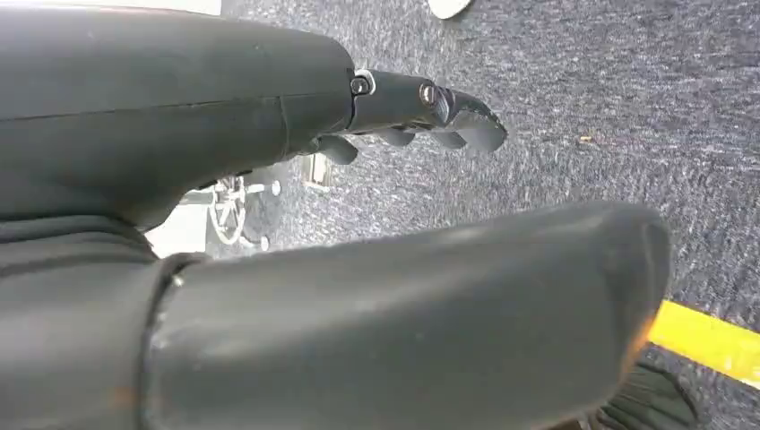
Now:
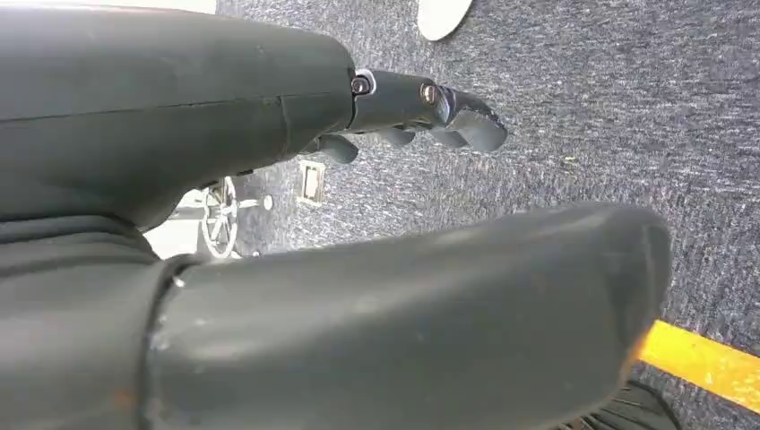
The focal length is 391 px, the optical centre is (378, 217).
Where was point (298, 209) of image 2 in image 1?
[306, 194]
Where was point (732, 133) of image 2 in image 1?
out of view
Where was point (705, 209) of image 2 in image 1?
[729, 188]
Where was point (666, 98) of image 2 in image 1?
[689, 72]
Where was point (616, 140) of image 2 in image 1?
[634, 118]
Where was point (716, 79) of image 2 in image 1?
[745, 51]
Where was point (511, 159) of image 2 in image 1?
[524, 139]
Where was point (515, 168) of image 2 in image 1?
[528, 149]
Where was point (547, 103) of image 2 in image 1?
[562, 81]
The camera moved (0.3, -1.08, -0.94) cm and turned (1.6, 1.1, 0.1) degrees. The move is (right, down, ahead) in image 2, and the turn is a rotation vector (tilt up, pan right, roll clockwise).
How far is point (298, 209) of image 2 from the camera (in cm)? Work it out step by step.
Same point in image 1: (306, 194)
Lens distortion: small
Without the rotation = (306, 194) rotated by (-1.6, -1.1, -0.1) degrees = (298, 205)
Shift in y = 205 − 209 = -4 px, too small to triangulate
Depth by eye ≈ 98.0 cm
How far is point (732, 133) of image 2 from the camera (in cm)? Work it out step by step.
Same point in image 1: out of view, so can't triangulate
Depth by eye ≈ 42.4 cm
